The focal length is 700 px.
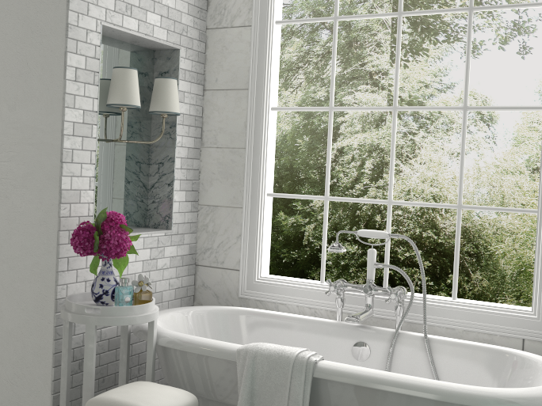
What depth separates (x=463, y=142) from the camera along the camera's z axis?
3.72 metres

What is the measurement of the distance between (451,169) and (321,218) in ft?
6.14

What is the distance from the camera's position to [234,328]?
3.95 metres

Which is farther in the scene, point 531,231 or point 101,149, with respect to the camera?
point 531,231

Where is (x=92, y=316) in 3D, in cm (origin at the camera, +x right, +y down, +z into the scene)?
(-78, 50, 307)

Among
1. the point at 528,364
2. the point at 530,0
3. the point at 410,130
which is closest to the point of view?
the point at 528,364

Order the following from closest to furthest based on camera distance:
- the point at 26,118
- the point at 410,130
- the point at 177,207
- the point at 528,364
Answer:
1. the point at 528,364
2. the point at 26,118
3. the point at 177,207
4. the point at 410,130

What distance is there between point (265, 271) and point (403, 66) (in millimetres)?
5504

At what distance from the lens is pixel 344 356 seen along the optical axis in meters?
3.68

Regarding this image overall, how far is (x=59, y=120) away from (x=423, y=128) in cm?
632

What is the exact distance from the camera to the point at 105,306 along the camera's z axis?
10.1 ft

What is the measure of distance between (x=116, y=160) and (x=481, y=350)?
221cm

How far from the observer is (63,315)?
10.3ft

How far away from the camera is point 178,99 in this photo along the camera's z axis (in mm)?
4026

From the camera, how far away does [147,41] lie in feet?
13.0

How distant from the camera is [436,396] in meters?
2.66

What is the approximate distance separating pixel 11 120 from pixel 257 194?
1.48m

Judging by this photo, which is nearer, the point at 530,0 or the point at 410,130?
the point at 530,0

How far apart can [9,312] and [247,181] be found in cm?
155

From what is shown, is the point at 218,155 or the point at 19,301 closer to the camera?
the point at 19,301

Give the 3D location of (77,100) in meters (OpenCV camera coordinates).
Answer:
(-0.96, -0.50, 3.44)

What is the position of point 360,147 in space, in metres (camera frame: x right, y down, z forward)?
(1.19, -0.74, 9.34)

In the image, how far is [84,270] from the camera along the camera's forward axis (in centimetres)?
356
